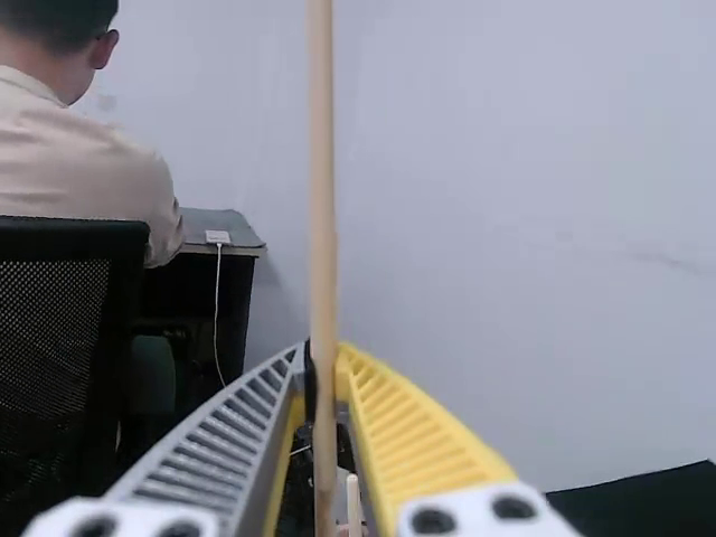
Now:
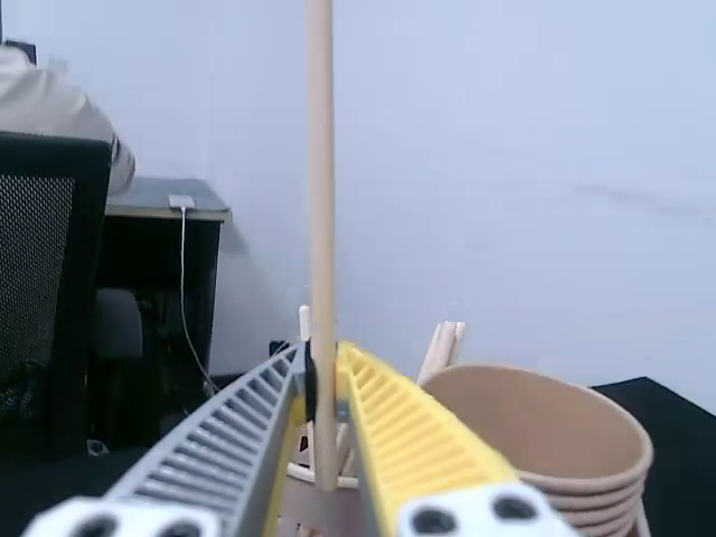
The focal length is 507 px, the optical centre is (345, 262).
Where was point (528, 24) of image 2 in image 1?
[578, 82]
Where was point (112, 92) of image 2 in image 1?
[155, 128]
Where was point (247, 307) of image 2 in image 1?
[279, 340]
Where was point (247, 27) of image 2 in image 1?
[288, 66]
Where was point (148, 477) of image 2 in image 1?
on the gripper
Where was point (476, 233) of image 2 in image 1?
[517, 292]
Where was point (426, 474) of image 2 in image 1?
on the gripper
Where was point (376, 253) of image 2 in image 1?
[411, 299]
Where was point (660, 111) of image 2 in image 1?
out of view
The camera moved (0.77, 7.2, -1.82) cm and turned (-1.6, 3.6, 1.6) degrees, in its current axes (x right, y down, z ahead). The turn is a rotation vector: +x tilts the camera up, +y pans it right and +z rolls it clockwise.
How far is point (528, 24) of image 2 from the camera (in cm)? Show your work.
In image 1: (578, 82)
Lens distortion: small
Corrected for the turn = (578, 82) rotated by (1.6, -3.6, -1.6) degrees = (537, 65)
Shift in y = 65 - 24 = 41 px
Pixels from centre = 65 - 262 = -197 px
Depth = (focal length * move down - pixels from centre * move ahead) / shift = (507 * 7.2 - (-197) * (-1.82)) / 41 = (3650.4 - 358.54) / 41 = 3291.86 / 41 = 80.3 cm
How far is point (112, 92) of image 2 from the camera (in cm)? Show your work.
In image 1: (155, 128)
Lens distortion: small
Corrected for the turn = (155, 128) rotated by (1.6, -3.6, -1.6) degrees = (112, 115)
Shift in y = 115 - 92 = 23 px
Pixels from centre = 115 - 262 = -147 px
Depth = (focal length * move down - pixels from centre * move ahead) / shift = (507 * 7.2 - (-147) * (-1.82)) / 23 = (3650.4 - 267.54) / 23 = 3382.86 / 23 = 147.1 cm
